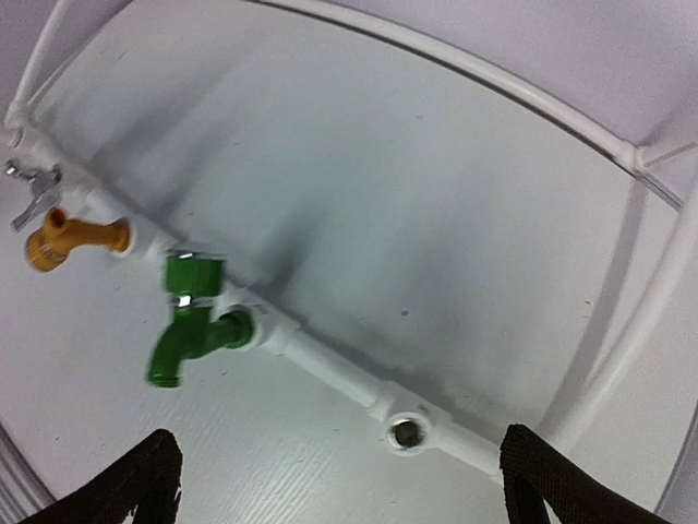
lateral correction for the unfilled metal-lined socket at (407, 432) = right
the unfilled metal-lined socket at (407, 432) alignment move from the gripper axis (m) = right by 0.047 and down by 0.137
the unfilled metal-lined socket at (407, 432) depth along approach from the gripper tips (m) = 0.111
